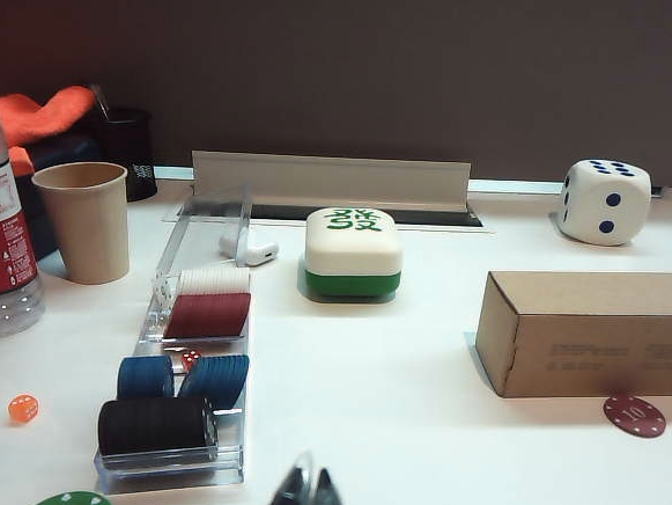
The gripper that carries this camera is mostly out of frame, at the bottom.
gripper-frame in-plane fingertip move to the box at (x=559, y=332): Right: 13.8 cm / down: 11.9 cm
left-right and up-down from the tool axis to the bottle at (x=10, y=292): Left: 25.2 cm / down: 11.9 cm
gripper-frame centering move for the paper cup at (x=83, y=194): Left: 22.0 cm / down: 6.9 cm
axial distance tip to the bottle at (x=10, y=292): 27.0 cm
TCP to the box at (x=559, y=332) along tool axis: 22.2 cm
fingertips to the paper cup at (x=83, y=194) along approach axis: 34.5 cm
